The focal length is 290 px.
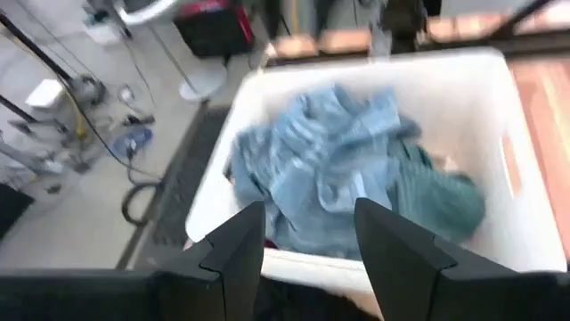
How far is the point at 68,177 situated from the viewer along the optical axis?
215.4 centimetres

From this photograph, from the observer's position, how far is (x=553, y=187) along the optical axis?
0.469 m

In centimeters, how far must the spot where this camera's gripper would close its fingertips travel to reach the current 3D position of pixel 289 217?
27.6

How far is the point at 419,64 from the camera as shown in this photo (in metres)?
0.384

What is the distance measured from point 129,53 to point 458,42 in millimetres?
3342

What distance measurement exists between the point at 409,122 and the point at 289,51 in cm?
57.8

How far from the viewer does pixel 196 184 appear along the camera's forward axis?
902 millimetres

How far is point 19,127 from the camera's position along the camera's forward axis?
2685 mm

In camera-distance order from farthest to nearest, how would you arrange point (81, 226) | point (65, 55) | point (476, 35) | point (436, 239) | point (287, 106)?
point (65, 55) > point (81, 226) > point (476, 35) > point (287, 106) > point (436, 239)

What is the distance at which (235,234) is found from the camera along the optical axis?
2.92 inches

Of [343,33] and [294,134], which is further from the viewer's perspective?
[343,33]

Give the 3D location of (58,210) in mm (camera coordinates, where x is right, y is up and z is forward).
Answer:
(-1585, -328, 1975)

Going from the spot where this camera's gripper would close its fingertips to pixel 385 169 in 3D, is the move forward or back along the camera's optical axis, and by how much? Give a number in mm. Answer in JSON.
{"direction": "forward", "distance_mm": 250}

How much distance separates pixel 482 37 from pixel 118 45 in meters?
3.729

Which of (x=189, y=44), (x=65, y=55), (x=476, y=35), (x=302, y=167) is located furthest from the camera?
(x=65, y=55)

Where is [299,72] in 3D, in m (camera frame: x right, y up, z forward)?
(0.019, 0.139, 0.442)

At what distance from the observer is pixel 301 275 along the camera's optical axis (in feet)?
1.033

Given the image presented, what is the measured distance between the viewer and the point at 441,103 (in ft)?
1.358

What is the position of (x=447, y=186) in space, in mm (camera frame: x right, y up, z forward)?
(196, -28, 350)

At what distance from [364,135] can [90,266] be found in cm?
183.9

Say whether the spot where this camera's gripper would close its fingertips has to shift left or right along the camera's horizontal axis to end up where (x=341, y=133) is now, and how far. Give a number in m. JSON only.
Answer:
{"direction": "right", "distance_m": 0.064}

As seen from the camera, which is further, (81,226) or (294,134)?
(81,226)

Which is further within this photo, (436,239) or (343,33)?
(343,33)

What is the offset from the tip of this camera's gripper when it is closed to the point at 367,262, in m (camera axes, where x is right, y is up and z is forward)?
(0.016, -0.013, -0.015)

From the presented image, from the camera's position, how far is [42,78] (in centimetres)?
293.7

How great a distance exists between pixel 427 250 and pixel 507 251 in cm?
33.5

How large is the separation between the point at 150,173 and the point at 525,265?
6.552 feet
